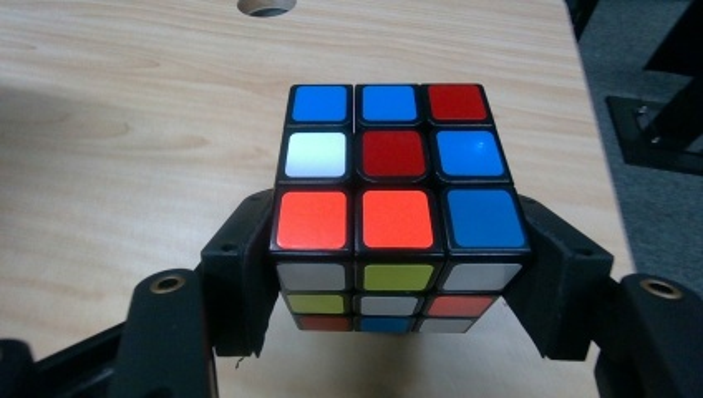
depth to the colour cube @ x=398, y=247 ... 0.07 m
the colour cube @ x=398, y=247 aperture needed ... 0.05 m
